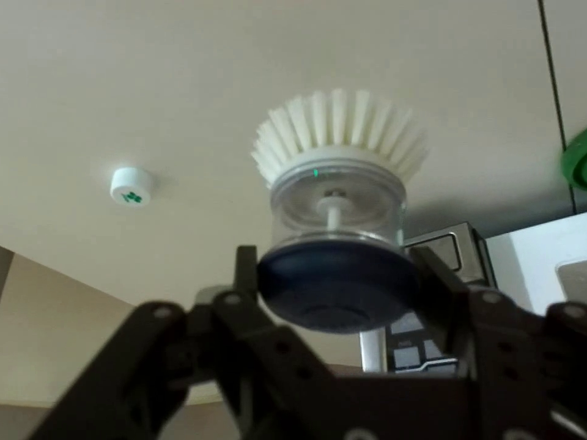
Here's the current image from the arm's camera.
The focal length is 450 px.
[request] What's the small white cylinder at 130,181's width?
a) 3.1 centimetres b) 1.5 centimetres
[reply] a
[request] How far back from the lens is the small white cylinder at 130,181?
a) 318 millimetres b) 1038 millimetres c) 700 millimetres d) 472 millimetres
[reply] a
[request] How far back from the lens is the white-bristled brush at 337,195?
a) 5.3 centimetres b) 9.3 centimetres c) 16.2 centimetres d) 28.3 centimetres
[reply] c
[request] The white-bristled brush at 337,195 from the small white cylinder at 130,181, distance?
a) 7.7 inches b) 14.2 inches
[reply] a
